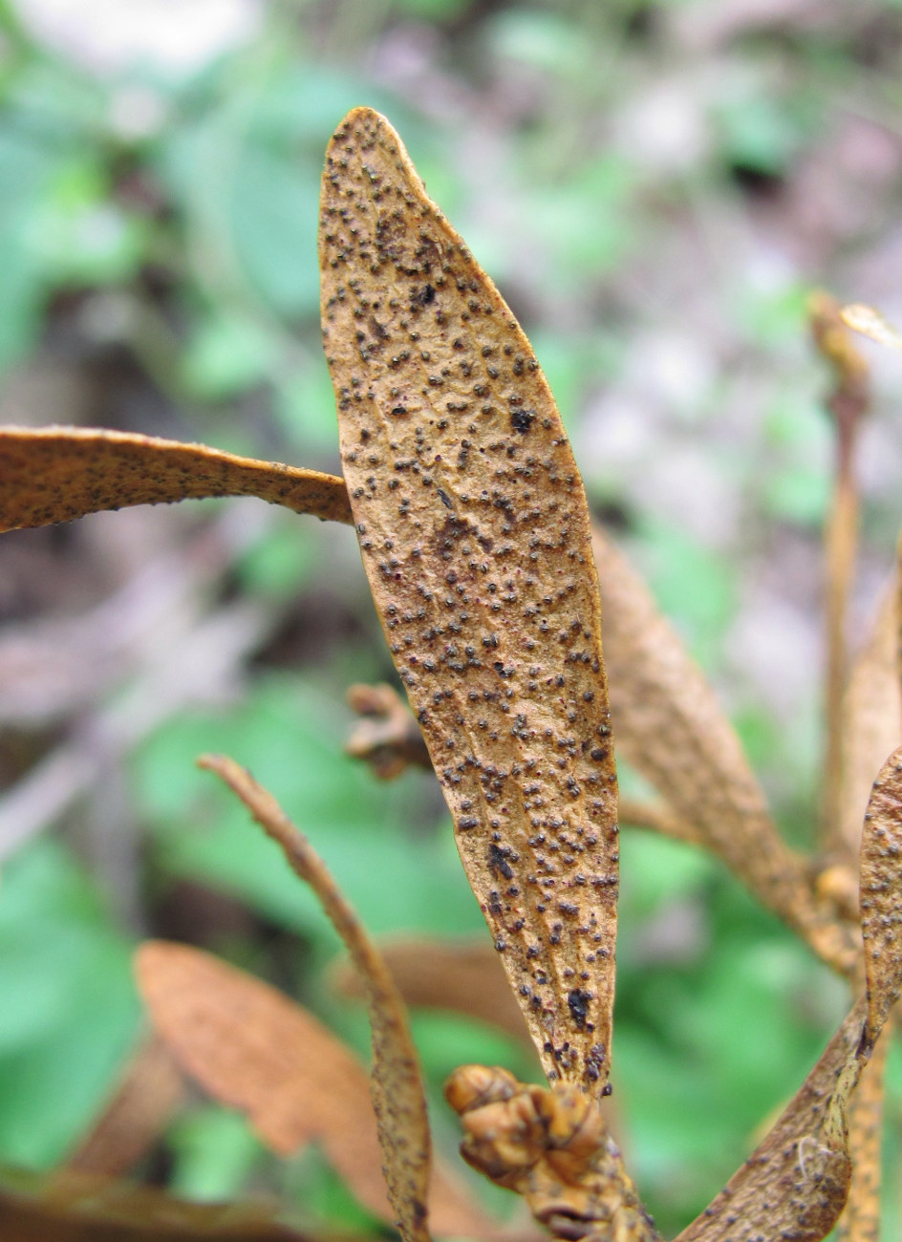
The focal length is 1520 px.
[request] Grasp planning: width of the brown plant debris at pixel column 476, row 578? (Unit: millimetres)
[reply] It's about 10 millimetres across.
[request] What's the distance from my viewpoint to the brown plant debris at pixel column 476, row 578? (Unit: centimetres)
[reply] I'd estimate 7.4 centimetres.
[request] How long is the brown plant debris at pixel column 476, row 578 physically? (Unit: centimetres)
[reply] It comes to about 4.9 centimetres.
